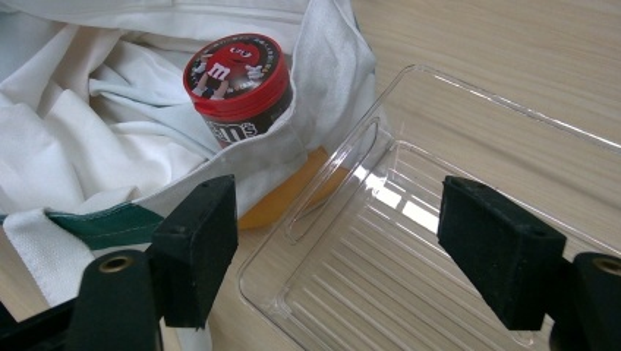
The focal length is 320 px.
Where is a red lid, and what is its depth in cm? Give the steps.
Pixel: (236, 75)
Edge pixels: (191, 94), (283, 60)
Size in pixels = √((283 - 191)² + (94 - 60)²) = 98 px
Real size ≈ 5.8 cm
Distance = focal length · real size / size in pixels = 320 · 5.8 / 98 = 18.9 cm
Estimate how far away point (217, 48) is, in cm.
20.3
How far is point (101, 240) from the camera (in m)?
0.156
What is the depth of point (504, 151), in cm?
23.4
